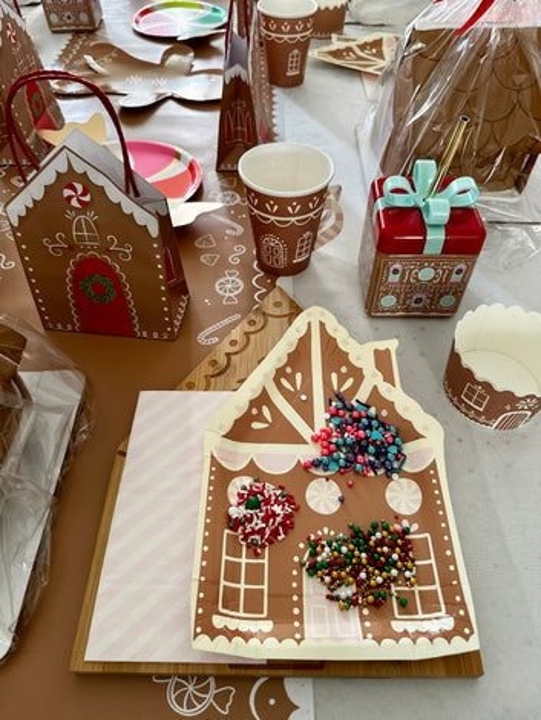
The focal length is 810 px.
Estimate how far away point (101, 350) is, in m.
0.64
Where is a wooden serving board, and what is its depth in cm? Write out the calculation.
Location: (230, 377)
Endpoints: (206, 359), (276, 674)
Size in the image = sqrt((276 - 206)**2 + (674 - 359)**2) = 323 px
Physical size ~ 25.5 cm
Depth = focal length * physical size / size in the image = 810 * 25.5 / 323 = 63.9 cm
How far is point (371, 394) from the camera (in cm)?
58.9
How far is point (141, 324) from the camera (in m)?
0.64
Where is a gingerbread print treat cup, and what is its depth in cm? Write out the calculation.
Location: (285, 202)
Endpoints: (284, 274), (287, 143)
Size in the image = sqrt((287 - 284)**2 + (274 - 143)**2) = 131 px
Physical size ~ 11.1 cm
Depth = focal length * physical size / size in the image = 810 * 11.1 / 131 = 68.6 cm
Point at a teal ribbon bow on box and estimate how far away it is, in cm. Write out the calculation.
Location: (428, 204)
Endpoints: (383, 189), (471, 206)
Size in the image = sqrt((471 - 383)**2 + (206 - 189)**2) = 90 px
Physical size ~ 6.8 cm
Depth = focal length * physical size / size in the image = 810 * 6.8 / 90 = 61.2 cm
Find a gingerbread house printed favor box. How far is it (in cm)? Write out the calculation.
Location: (98, 245)
Endpoints: (48, 157), (157, 339)
Size in the image = sqrt((157 - 48)**2 + (339 - 157)**2) = 212 px
Physical size ~ 15.4 cm
Depth = focal length * physical size / size in the image = 810 * 15.4 / 212 = 58.8 cm
